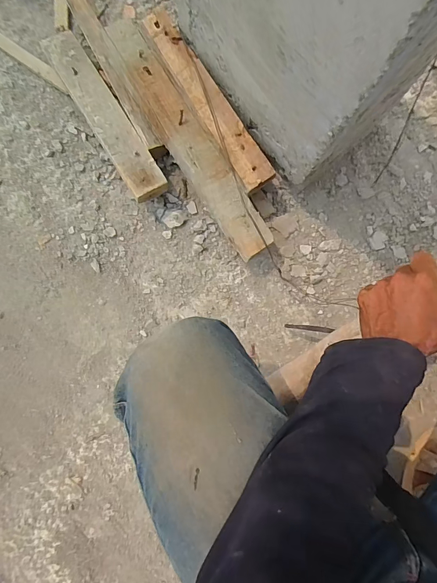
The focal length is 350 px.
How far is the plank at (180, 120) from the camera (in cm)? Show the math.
Opposite edges: (120, 19), (271, 244)
Real span: about 41.6 cm
Span in the image = sqrt((271 - 120)^2 + (244 - 19)^2) = 271 px
Distance from the camera = focal length * real span / span in the image = 350 * 41.6 / 271 = 53.7 cm
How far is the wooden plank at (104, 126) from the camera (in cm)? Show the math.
Opposite edges: (54, 35), (155, 195)
Real span: about 30.3 cm
Span in the image = sqrt((155 - 54)^2 + (195 - 35)^2) = 189 px
Distance from the camera = focal length * real span / span in the image = 350 * 30.3 / 189 = 56.1 cm
